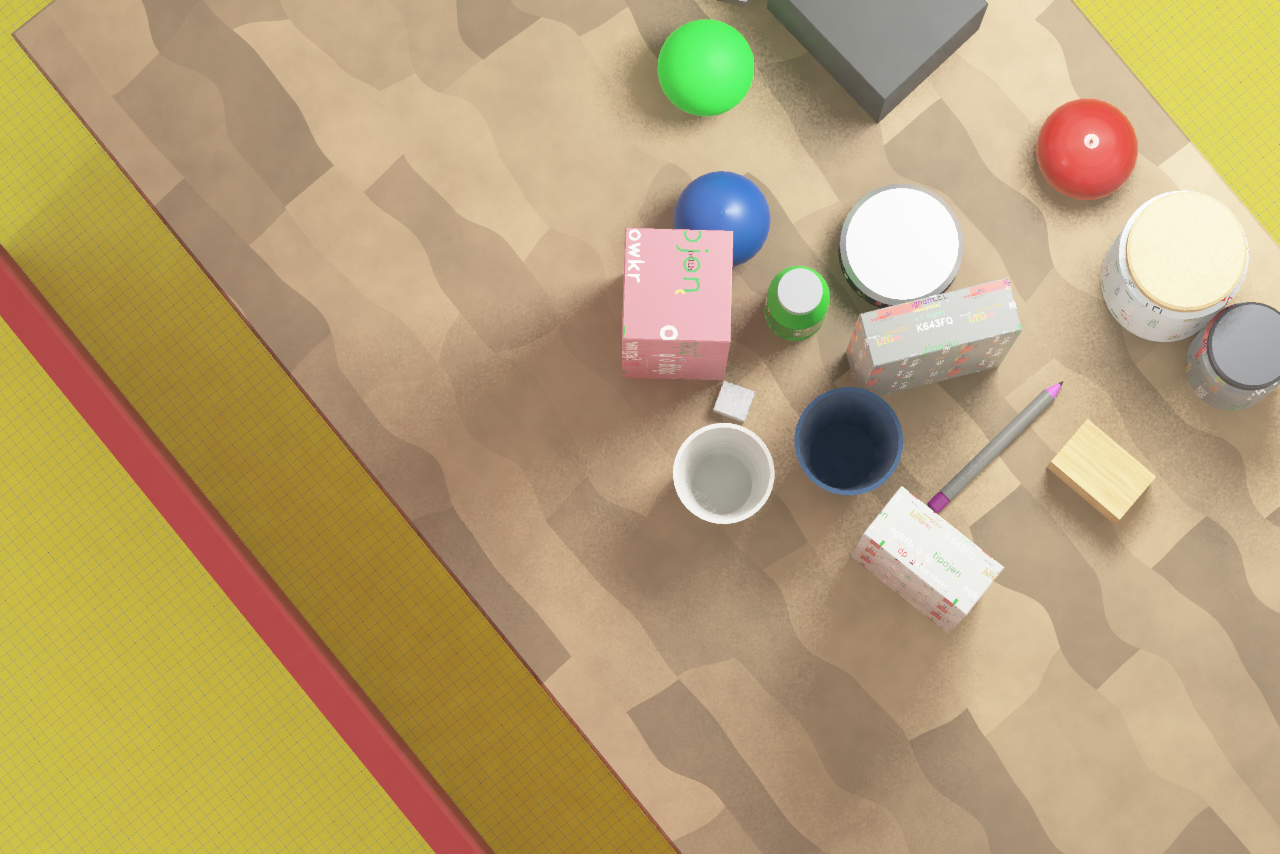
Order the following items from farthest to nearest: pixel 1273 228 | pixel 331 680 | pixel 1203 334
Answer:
1. pixel 1273 228
2. pixel 1203 334
3. pixel 331 680

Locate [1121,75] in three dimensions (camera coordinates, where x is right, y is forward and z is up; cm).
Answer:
(33.4, 324.0, 24.4)

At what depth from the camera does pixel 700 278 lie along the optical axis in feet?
9.897

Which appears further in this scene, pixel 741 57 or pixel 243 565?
pixel 741 57

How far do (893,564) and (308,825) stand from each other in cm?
90.1

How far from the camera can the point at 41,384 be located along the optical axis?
385.1cm

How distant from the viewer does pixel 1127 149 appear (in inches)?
125.14

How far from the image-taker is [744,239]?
316.8cm

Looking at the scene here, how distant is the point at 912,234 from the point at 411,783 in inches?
21.91

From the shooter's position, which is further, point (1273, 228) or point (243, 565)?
point (1273, 228)

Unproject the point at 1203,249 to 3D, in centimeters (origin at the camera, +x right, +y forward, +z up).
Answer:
(37.2, 308.1, 11.7)

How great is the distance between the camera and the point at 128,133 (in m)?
3.234

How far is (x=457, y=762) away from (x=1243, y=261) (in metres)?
0.996

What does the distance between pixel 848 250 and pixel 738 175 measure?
9.1cm

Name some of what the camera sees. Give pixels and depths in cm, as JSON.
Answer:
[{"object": "cup", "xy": [848, 441], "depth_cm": 320.7}]

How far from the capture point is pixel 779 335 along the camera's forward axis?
3215 millimetres

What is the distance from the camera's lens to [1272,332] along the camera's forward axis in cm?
310.3

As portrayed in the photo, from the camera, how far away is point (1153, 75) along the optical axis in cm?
388.2
